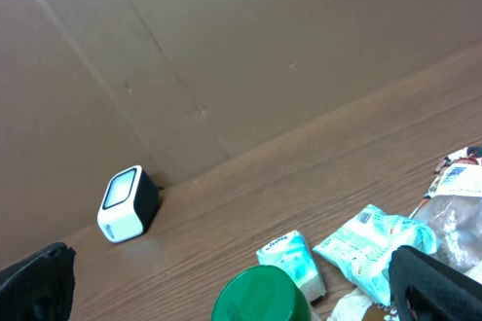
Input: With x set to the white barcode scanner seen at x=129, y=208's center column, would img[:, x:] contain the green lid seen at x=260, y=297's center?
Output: Yes.
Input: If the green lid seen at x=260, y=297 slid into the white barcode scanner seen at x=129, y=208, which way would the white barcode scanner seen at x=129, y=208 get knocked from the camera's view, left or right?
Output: Left.
